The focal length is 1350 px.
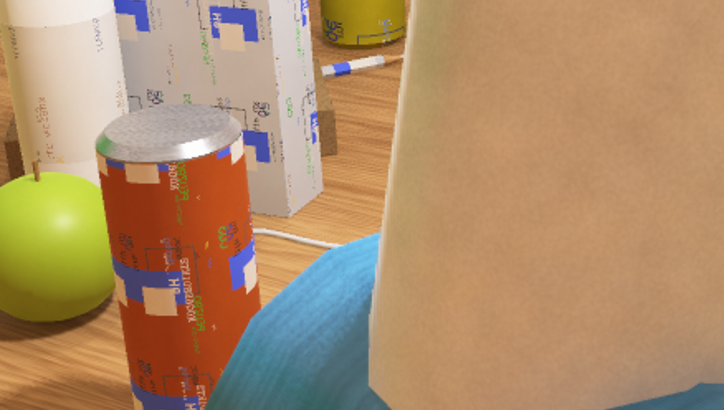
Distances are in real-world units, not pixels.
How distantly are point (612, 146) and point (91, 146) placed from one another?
21.62 inches

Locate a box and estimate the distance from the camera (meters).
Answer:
(220, 15), 0.709 meters

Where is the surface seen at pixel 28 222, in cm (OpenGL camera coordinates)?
(-14.8, -0.8, -61.3)

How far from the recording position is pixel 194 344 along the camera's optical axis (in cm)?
50.3

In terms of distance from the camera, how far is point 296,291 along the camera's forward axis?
0.28 m

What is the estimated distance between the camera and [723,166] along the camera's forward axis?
21.5 centimetres

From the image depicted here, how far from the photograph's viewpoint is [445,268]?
8.97 inches

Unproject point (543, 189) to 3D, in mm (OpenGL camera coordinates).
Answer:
(29, 2, -215)

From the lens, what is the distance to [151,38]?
0.74 meters

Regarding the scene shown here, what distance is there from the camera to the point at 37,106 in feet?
2.35

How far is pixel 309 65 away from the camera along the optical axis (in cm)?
73.9

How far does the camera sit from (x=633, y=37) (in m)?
0.21
